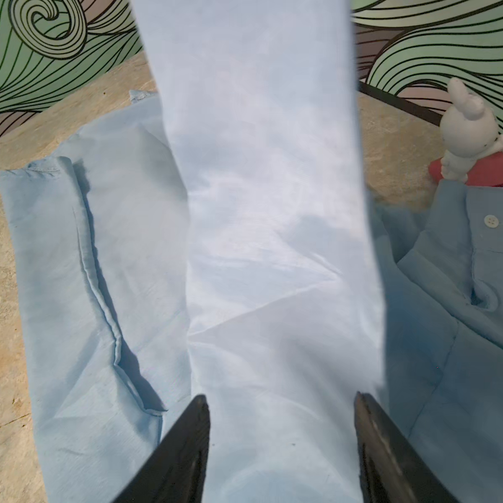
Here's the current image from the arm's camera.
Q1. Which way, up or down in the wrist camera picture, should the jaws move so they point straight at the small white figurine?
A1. up

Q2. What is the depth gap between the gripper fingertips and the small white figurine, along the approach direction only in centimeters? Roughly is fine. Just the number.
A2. 17

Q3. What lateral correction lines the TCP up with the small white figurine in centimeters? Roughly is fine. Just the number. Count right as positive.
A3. 14

